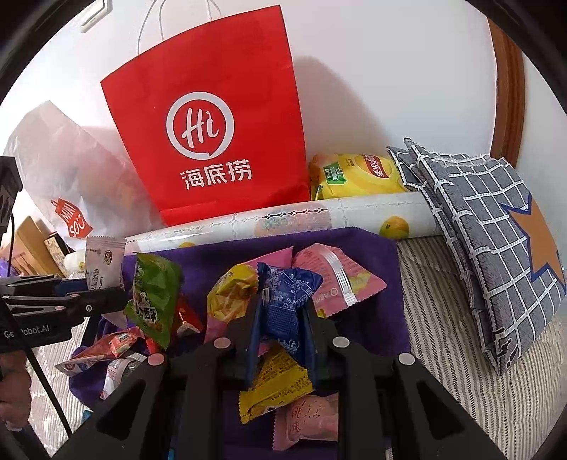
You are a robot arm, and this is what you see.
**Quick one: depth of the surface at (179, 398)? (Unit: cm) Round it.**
~6 centimetres

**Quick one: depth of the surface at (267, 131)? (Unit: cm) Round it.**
~21 centimetres

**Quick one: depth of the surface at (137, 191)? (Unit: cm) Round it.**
~29 centimetres

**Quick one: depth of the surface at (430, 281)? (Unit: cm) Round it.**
~20 centimetres

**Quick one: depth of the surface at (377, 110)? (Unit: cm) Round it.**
~29 centimetres

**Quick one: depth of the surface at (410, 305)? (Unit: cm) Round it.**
~19 centimetres

